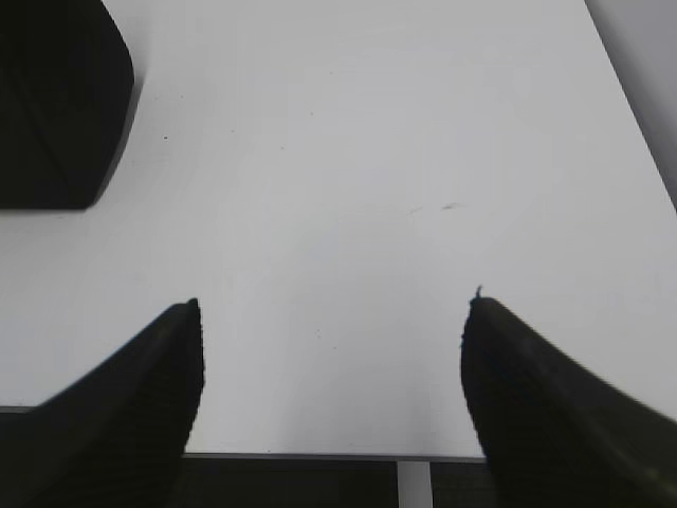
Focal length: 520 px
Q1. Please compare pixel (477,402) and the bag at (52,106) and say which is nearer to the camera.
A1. pixel (477,402)

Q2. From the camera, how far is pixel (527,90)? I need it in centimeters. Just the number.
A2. 47.6

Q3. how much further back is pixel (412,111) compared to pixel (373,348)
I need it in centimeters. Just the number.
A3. 12.0

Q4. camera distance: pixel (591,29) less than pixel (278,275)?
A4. Nope

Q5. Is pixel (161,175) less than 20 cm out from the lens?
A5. Nope

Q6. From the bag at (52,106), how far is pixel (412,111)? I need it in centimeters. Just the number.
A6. 27.8

